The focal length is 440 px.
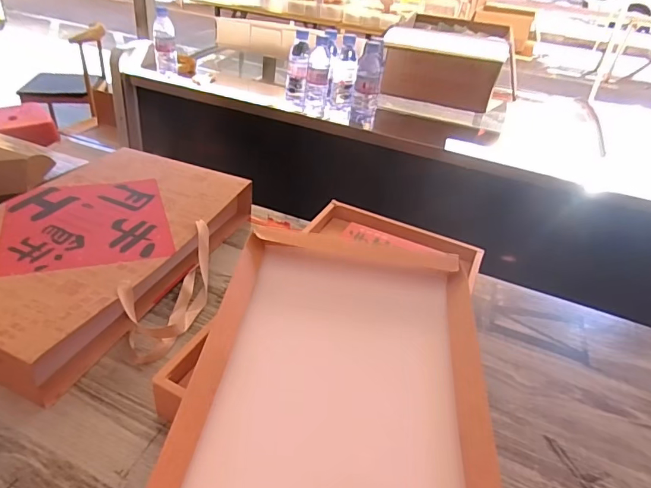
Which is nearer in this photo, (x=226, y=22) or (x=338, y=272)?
(x=338, y=272)

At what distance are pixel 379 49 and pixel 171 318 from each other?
81.3cm

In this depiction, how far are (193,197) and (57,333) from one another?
0.352 metres

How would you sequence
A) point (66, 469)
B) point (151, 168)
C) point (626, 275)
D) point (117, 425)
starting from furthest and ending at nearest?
1. point (626, 275)
2. point (151, 168)
3. point (117, 425)
4. point (66, 469)

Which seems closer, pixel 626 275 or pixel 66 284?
pixel 66 284

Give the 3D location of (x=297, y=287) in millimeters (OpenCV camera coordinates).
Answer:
(-40, 59, 601)

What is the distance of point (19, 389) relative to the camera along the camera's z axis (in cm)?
45.7

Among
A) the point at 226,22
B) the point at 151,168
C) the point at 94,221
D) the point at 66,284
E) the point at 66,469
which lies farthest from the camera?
the point at 226,22

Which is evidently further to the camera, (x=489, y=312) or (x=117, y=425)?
(x=489, y=312)

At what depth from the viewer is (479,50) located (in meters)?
1.141

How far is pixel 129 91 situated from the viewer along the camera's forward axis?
1.313 meters

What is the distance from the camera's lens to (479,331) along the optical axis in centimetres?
68.0

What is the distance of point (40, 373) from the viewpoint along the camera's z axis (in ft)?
1.560

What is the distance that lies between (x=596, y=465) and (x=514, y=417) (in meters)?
0.091

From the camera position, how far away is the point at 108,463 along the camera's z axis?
1.435 ft

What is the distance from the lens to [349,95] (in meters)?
1.149

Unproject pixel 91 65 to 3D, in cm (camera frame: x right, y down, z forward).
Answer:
(-127.2, -97.1, 228.3)

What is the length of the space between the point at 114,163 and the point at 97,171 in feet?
0.135

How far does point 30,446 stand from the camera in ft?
1.440

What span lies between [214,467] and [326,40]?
971mm

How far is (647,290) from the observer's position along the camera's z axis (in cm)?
113.7

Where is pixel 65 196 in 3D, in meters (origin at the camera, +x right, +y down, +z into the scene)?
(-0.447, -0.082, 0.716)

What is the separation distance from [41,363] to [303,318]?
0.315 m
